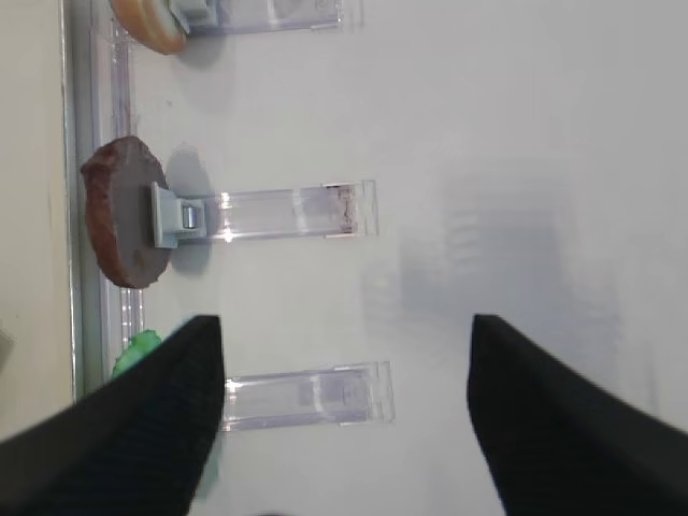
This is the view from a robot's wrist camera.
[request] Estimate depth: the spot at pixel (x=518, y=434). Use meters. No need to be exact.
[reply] approximately 0.09m
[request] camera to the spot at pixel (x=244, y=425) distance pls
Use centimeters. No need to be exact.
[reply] approximately 36cm
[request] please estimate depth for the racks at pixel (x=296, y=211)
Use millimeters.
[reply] approximately 361mm
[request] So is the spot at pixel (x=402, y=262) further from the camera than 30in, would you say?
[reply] no
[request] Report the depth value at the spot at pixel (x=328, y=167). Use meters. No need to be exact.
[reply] approximately 0.36m
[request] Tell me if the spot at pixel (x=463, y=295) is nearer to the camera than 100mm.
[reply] no
